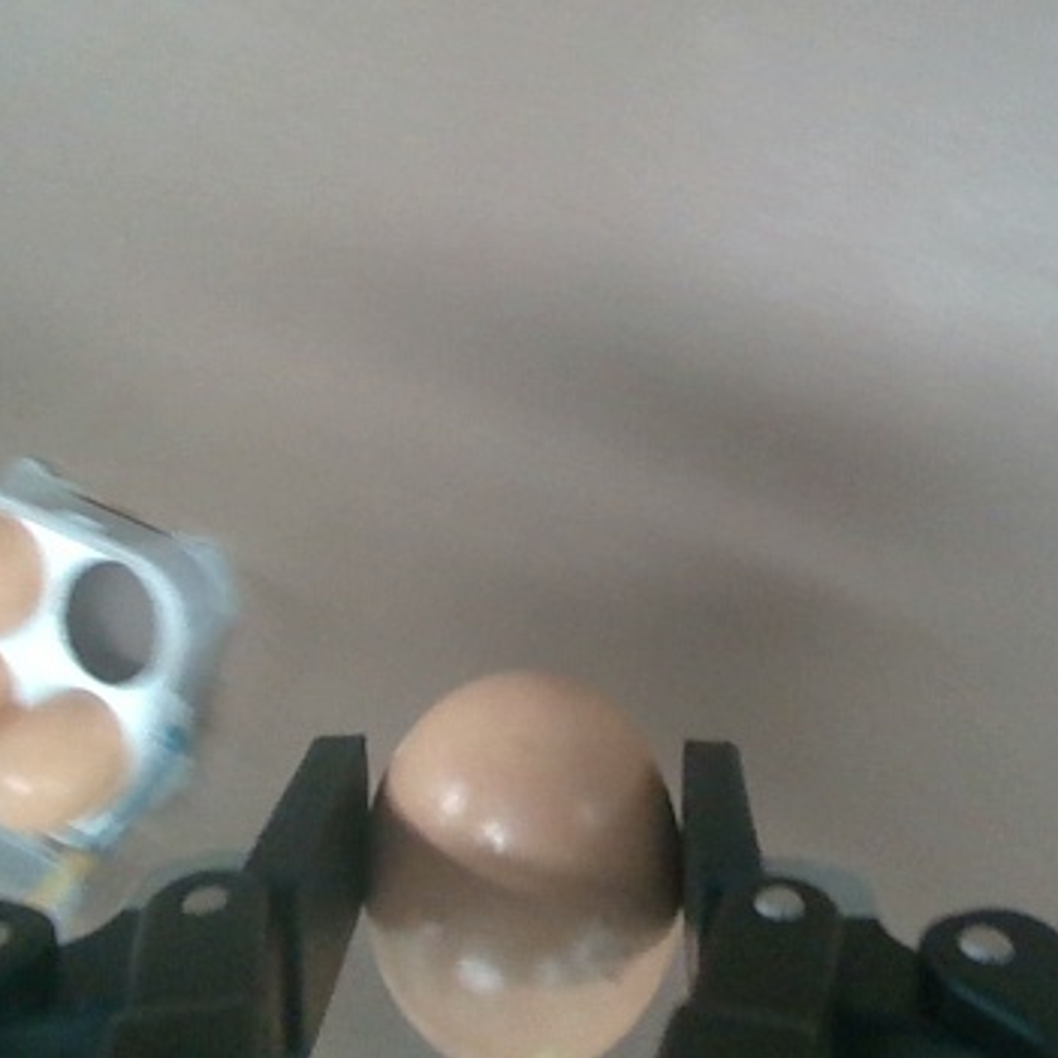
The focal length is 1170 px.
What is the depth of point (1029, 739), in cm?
33.2
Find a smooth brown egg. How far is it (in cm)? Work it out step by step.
Position in the image: (52, 764)
Edge pixels: (23, 709), (75, 814)
Span in pixels = sqrt((75 - 23)^2 + (814 - 709)^2) = 117 px
Physical span: about 3.7 cm
Distance from the camera = focal length * physical span / span in pixels = 1170 * 3.7 / 117 = 37.0 cm
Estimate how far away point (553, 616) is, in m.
0.364
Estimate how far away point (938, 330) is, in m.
0.330
